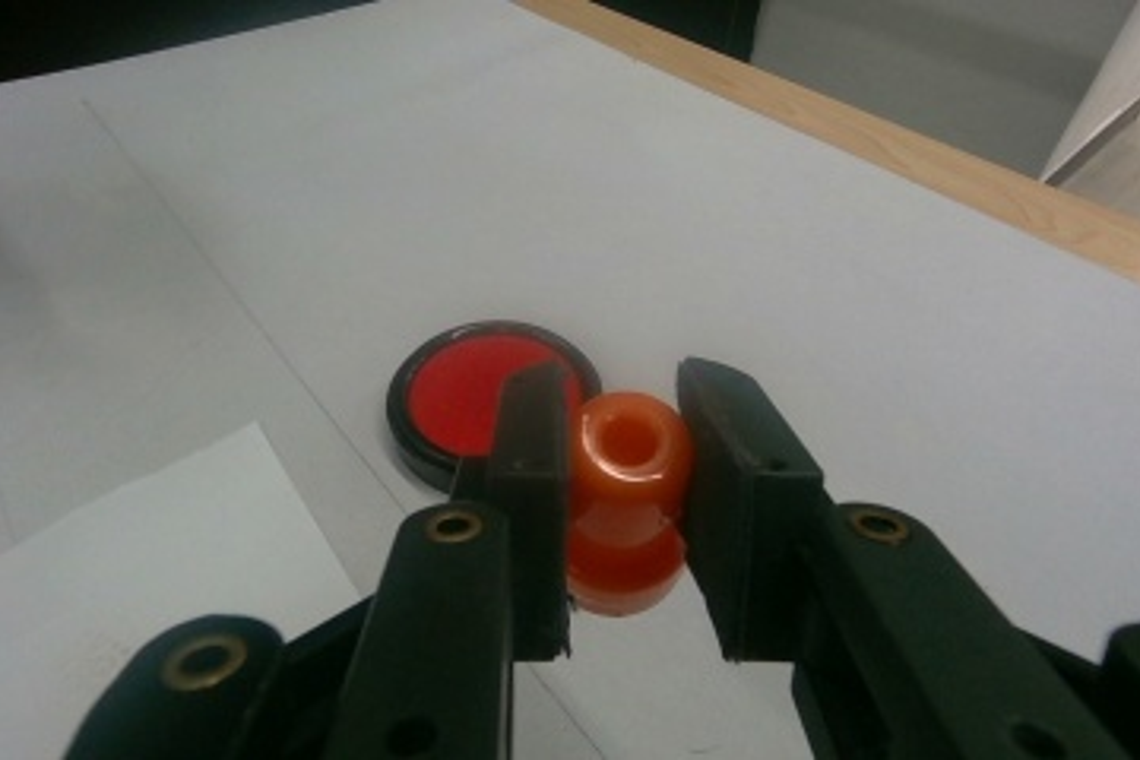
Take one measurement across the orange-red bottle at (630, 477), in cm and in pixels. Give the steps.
Physical size ~ 3.1 cm
Edges: (625, 613), (634, 395)
Size in the image = sqrt((634 - 625)**2 + (613 - 395)**2) = 218 px
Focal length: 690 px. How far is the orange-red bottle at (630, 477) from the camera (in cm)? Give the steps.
Distance from the camera = focal length * physical size / size in the image = 690 * 3.1 / 218 = 9.8 cm
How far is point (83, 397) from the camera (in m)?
0.23
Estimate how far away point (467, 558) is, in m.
0.07
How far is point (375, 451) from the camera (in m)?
0.22
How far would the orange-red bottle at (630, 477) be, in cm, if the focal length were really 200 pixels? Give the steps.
Distance from the camera = focal length * physical size / size in the image = 200 * 3.1 / 218 = 2.8 cm
